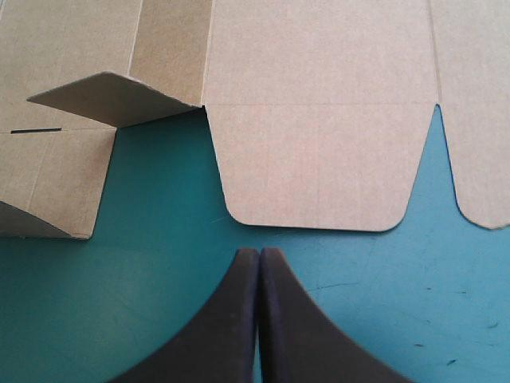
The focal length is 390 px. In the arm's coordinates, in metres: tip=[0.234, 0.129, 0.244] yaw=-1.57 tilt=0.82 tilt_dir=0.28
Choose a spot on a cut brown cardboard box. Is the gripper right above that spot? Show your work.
Cut brown cardboard box: pixel (319, 92)
Where the gripper would land: (322, 317)
Gap right in the image ≈ 0.009 m
Gap up in the image ≈ 0.174 m
Image right, in the arm's axes = (cos(yaw), sin(yaw)) = (cos(-1.57), sin(-1.57)) = (0.001, -1.000)
Image up, in the arm's axes = (-sin(yaw), cos(yaw)) = (1.000, 0.001)
Move = gap right × image right + gap up × image up = 0.009 × (0.001, -1.000) + 0.174 × (1.000, 0.001) = (0.174, -0.009) m
New position = tip + move = (0.234, 0.129) + (0.174, -0.009) = (0.408, 0.120) m
Length of the move = √(0.174² + (-0.009)²) = 0.174 m
Lined up (within 0.02 m)? 0.174 ≥ 0.02, so no
